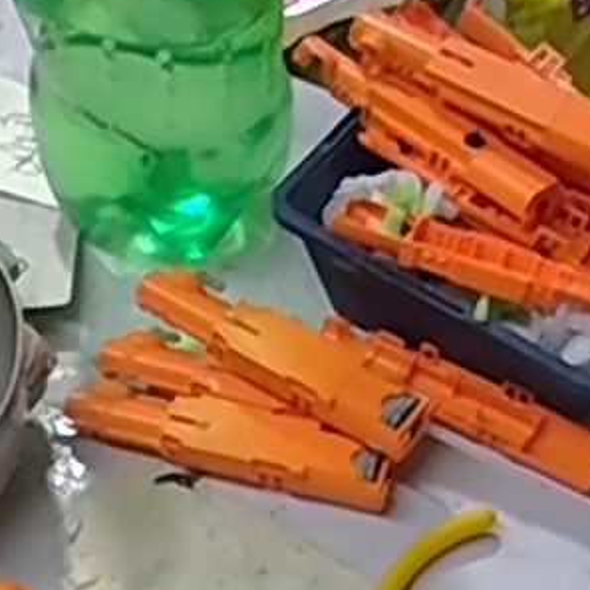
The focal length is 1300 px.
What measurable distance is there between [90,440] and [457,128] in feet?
0.57

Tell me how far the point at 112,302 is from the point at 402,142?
0.14m

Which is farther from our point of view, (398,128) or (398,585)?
(398,128)

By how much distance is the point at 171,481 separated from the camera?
46.3 centimetres

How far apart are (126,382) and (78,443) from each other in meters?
0.03

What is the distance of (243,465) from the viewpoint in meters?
0.45

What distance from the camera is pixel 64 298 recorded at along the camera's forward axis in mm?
507

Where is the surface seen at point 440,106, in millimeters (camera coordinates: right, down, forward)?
(53, -69, 476)

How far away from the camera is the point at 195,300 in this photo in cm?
47.4

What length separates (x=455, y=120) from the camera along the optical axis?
471mm

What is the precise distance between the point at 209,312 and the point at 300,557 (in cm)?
9.5

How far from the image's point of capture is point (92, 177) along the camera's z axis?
0.51 meters

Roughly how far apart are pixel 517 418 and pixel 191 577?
13.1 cm

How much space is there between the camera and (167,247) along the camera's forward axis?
0.53 m

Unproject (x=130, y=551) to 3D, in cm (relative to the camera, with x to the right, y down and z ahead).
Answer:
(-5.7, 8.8, 44.4)

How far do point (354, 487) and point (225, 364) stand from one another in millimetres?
65

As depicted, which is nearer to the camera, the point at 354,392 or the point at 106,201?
the point at 354,392

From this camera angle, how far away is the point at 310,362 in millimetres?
449

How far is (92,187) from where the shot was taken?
1.691 feet

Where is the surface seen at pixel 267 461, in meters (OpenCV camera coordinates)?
(-0.010, 0.058, 0.447)
